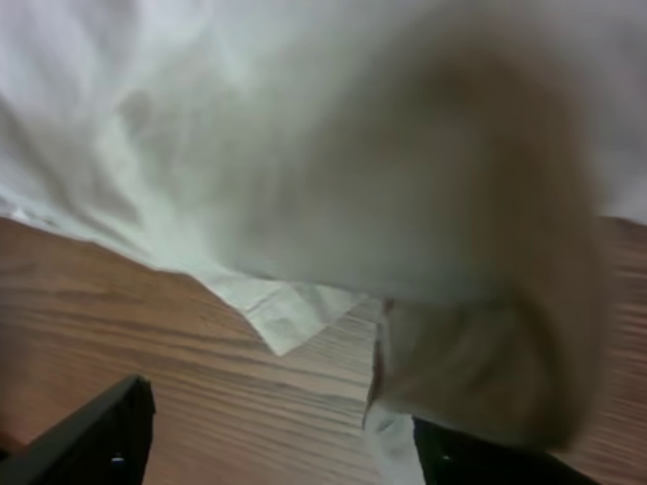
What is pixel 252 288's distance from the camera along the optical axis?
0.238m

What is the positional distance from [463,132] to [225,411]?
0.212m

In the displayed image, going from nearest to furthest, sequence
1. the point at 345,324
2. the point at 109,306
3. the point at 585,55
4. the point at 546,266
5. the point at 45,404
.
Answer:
the point at 585,55 → the point at 546,266 → the point at 345,324 → the point at 109,306 → the point at 45,404

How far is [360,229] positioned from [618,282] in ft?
0.343

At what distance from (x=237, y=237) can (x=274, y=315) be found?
4.9 centimetres

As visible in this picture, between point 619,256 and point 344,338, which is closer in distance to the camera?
point 619,256

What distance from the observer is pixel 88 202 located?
0.806ft

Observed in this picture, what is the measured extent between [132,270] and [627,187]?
252 millimetres

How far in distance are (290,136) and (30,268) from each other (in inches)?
8.82

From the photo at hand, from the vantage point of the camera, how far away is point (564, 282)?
187 millimetres

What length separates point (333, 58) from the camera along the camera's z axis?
0.189 meters

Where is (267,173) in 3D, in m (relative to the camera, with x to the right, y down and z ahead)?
(-0.028, -0.034, 0.214)

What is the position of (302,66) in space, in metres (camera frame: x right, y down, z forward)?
(-0.010, -0.078, 0.194)

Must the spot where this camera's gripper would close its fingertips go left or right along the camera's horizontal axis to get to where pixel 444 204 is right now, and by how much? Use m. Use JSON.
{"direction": "right", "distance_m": 0.060}

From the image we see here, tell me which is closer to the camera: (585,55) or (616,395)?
(585,55)

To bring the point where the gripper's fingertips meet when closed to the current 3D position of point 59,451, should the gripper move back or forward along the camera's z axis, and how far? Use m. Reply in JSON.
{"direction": "back", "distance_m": 0.037}

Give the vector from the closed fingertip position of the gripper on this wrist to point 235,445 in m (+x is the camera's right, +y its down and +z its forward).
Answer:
(-0.048, 0.096, 0.183)

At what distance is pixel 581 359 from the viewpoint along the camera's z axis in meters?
0.194

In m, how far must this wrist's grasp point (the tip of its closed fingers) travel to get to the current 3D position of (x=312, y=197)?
0.128

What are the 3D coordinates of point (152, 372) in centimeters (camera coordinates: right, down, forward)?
(-11.4, 8.7, 28.3)

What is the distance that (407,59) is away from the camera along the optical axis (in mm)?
181

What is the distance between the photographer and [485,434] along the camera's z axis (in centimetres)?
6.9

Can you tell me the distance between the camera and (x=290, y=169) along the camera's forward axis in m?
0.210

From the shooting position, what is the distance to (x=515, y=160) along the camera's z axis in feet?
0.596

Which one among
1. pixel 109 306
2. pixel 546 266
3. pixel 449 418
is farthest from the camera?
pixel 109 306

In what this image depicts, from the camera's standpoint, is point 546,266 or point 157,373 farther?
point 157,373

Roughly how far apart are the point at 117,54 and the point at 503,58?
0.185 m
